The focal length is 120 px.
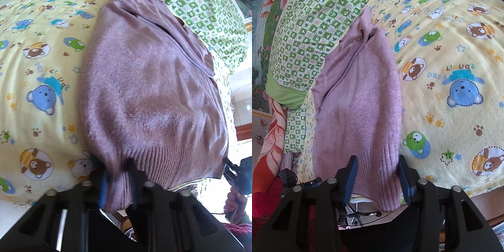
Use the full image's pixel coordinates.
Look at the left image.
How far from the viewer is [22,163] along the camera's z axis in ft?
0.217

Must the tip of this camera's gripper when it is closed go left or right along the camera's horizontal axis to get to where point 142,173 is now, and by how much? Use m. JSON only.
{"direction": "right", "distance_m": 0.021}

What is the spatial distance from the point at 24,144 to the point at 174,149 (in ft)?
0.536

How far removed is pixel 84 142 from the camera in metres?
0.097

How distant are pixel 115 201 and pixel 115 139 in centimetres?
6.5

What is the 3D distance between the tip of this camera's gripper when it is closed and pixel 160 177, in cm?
5.4

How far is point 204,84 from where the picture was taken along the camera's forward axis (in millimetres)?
296

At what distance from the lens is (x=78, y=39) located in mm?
108

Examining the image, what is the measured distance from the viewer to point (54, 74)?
0.285 feet

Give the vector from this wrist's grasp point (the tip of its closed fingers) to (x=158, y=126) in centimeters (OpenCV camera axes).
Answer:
(4.6, -3.9, 0.9)

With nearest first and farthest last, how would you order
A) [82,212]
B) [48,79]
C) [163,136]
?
1. [82,212]
2. [48,79]
3. [163,136]

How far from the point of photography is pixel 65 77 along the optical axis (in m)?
0.093

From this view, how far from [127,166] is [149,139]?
0.038 meters

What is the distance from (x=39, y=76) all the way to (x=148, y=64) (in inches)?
5.73

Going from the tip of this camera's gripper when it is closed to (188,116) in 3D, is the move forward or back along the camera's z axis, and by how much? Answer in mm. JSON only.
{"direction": "forward", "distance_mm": 41}

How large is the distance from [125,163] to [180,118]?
10.1cm

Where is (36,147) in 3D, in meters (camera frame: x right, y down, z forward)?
(-0.072, 0.017, 0.075)

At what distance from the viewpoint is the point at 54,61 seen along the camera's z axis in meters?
0.088

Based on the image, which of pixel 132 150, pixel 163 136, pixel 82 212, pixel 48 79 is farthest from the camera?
pixel 163 136

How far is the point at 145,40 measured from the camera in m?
0.168

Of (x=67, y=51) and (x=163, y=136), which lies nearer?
(x=67, y=51)

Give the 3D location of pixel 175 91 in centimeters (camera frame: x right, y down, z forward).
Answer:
(8.2, -5.6, 18.1)

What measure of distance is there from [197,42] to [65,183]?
580mm

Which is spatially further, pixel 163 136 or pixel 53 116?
pixel 163 136

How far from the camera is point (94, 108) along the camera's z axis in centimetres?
10.0

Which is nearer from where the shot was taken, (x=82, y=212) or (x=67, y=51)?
(x=82, y=212)

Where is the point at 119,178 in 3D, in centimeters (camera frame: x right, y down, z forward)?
(-0.5, 5.1, 10.7)
